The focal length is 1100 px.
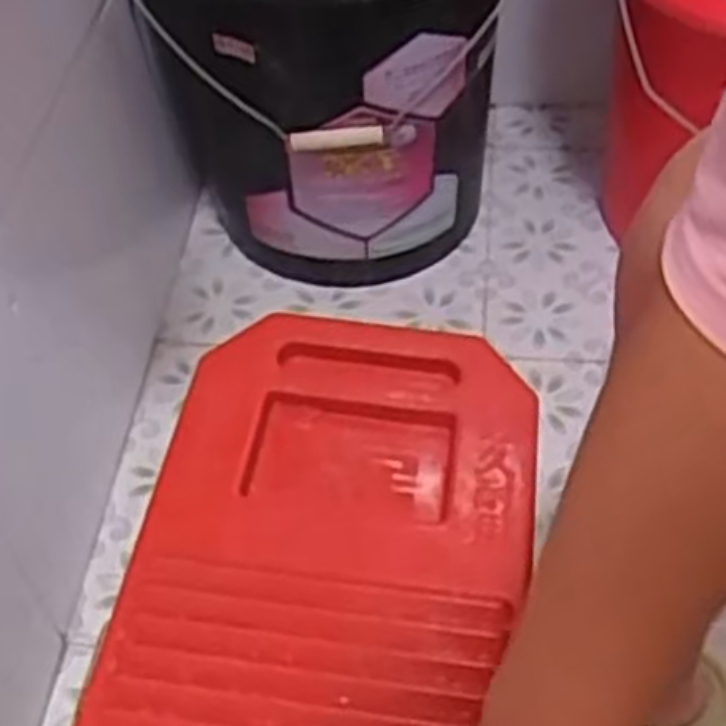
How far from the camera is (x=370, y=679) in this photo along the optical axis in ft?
1.663

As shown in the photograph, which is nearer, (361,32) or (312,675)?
(312,675)

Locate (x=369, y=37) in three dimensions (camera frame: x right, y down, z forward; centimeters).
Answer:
(0.5, -25.3, 85.1)

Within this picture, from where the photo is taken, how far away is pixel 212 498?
22.72 inches

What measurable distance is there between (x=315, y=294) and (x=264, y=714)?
2.055 ft

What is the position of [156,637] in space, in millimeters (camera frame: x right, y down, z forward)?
(-96, 128, 515)

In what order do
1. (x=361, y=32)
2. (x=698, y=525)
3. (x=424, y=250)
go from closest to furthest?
(x=698, y=525) → (x=361, y=32) → (x=424, y=250)

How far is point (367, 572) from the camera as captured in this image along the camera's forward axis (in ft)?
1.799

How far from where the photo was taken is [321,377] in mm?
649

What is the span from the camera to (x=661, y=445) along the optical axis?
0.344 m

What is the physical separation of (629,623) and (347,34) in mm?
608

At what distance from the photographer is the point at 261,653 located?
20.21 inches

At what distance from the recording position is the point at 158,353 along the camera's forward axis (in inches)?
39.93

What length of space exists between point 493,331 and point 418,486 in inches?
18.13

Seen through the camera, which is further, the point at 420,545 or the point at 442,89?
the point at 442,89

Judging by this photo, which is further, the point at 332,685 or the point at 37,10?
the point at 37,10

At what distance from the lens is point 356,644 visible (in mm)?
520

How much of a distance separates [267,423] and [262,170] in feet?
1.308

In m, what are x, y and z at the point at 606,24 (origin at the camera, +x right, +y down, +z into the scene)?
(0.271, -0.377, 1.222)

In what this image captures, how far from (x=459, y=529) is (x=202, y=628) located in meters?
0.140

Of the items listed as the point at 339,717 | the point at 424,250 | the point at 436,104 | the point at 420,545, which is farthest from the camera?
the point at 424,250

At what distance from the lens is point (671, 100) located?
0.886 metres

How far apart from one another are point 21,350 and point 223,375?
0.188 m
